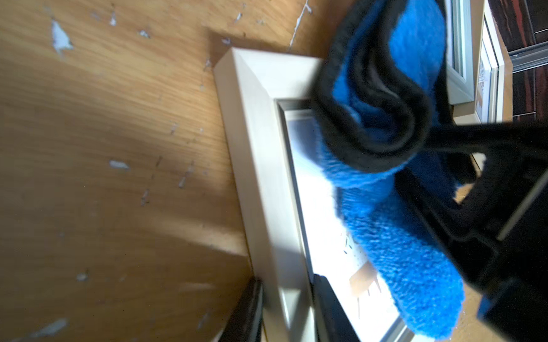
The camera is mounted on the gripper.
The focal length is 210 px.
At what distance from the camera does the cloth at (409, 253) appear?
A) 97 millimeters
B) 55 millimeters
A
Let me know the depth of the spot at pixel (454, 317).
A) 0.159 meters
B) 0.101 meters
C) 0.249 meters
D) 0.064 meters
B
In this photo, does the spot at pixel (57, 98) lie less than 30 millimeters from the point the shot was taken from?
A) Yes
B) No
B
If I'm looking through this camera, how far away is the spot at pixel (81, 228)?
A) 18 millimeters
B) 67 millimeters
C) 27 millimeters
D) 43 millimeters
B
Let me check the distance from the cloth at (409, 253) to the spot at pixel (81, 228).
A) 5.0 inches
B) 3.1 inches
A
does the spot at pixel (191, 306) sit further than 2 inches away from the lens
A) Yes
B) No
A
